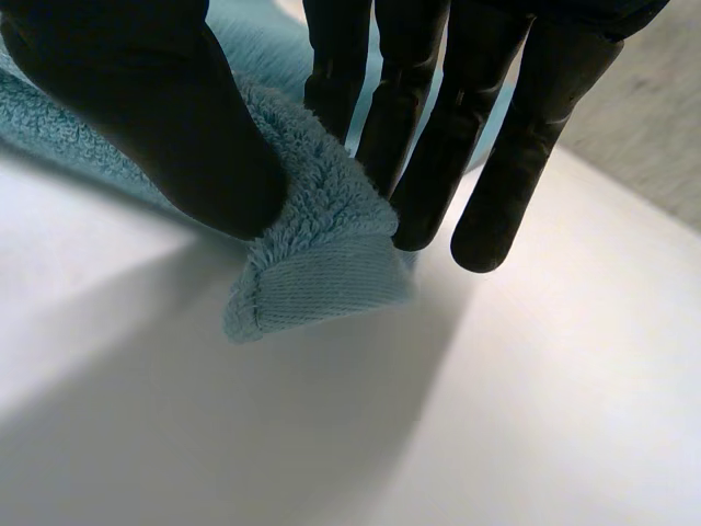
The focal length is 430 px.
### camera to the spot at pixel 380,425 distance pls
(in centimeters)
23.5 cm

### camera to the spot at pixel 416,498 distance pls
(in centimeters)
21.8 cm

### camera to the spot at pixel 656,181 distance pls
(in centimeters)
55.2 cm

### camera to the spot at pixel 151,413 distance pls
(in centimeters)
20.0 cm

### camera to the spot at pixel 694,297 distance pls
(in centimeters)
43.2 cm

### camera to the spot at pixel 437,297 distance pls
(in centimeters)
30.9 cm

